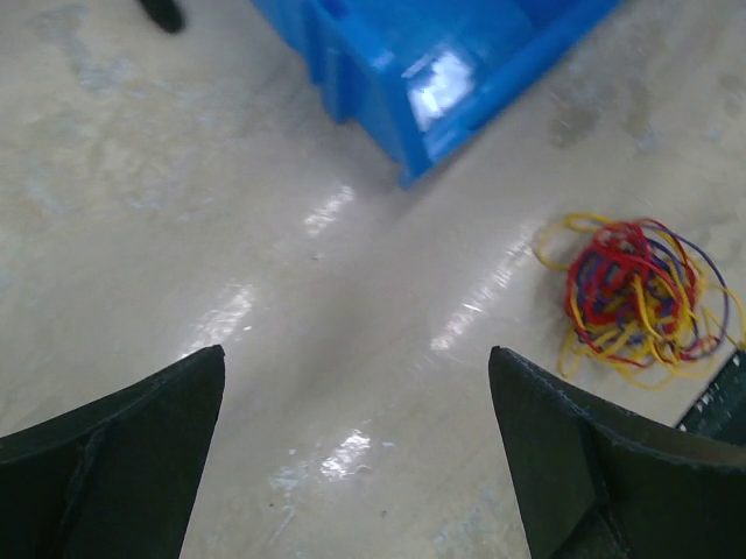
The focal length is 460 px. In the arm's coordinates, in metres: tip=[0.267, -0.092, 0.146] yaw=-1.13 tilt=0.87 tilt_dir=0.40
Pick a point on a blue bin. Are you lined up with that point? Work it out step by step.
Blue bin: pixel (423, 70)
Spot straight below the gripper: (355, 329)
Offset right in the picture: about 0.042 m
Offset up in the picture: about 0.160 m
Picture right, in the arm's axes = (cos(yaw), sin(yaw)) = (cos(-1.13), sin(-1.13)) = (0.427, -0.904)
Picture up, in the arm's axes = (-sin(yaw), cos(yaw)) = (0.904, 0.427)
Move = offset right * picture right + offset up * picture up = 0.042 * (0.427, -0.904) + 0.160 * (0.904, 0.427) = (0.163, 0.030) m
New position = tip + move = (0.267, -0.092) + (0.163, 0.030) = (0.430, -0.062) m
Distance to move = sqrt(0.163^2 + 0.030^2) = 0.166 m
Lined up (within 0.02 m)? 0.166 >= 0.02, so no
